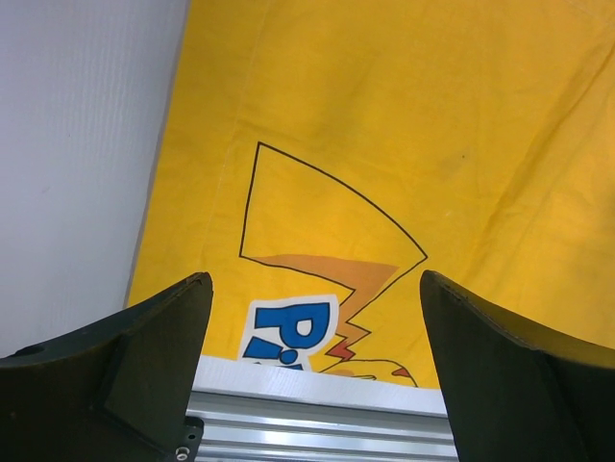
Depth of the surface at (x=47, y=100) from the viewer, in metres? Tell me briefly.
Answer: The camera sees the surface at (x=47, y=100) at a depth of 0.225m.
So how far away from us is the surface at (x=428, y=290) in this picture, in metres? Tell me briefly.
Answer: Seen from the camera, the surface at (x=428, y=290) lies at a depth of 0.139m.
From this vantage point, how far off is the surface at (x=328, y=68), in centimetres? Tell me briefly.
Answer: Seen from the camera, the surface at (x=328, y=68) lies at a depth of 24.3cm.
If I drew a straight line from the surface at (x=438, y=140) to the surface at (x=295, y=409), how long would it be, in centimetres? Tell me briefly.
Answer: The surface at (x=438, y=140) and the surface at (x=295, y=409) sit about 29.3cm from each other.
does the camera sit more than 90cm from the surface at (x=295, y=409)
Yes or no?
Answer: no
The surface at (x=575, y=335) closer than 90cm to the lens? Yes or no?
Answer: yes
